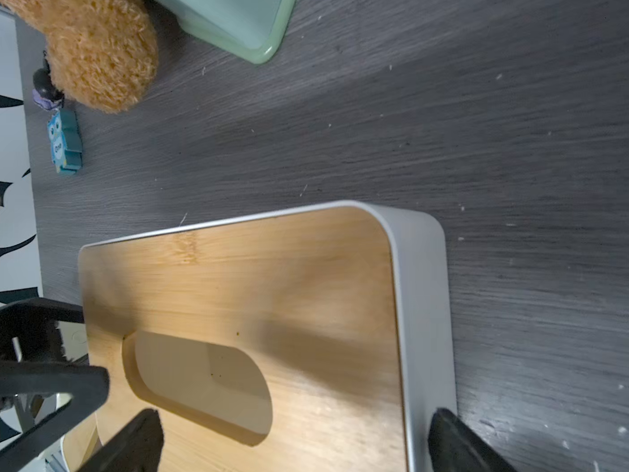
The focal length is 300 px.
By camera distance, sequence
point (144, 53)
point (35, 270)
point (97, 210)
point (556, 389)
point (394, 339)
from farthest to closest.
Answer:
point (35, 270), point (97, 210), point (144, 53), point (556, 389), point (394, 339)

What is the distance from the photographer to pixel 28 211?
555mm

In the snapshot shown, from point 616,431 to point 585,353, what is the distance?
0.104 ft

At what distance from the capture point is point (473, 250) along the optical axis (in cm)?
15.7

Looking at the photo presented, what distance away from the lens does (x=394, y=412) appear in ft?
0.28

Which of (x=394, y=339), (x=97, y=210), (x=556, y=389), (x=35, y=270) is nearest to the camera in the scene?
(x=394, y=339)

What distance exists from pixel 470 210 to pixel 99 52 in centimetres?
24.8

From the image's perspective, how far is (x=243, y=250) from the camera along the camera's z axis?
0.11 metres

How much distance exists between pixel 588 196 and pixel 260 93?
201 mm

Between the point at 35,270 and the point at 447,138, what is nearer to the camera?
the point at 447,138

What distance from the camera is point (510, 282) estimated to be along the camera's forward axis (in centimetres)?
15.0

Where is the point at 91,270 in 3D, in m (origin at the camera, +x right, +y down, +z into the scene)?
(-0.139, 0.020, 0.180)

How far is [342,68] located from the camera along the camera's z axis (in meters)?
0.19

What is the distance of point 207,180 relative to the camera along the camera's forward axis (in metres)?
0.27

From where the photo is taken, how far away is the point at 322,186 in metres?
0.20

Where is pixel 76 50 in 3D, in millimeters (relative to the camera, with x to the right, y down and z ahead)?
(-158, -114, 197)

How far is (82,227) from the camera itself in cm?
42.2

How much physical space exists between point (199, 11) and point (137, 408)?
0.718 feet

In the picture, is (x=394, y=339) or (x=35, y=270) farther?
(x=35, y=270)

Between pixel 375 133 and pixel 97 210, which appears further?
pixel 97 210

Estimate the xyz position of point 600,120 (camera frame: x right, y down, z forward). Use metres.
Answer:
(0.117, -0.043, 0.132)

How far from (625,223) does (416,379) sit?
11.1cm

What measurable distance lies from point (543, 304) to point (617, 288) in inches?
0.99
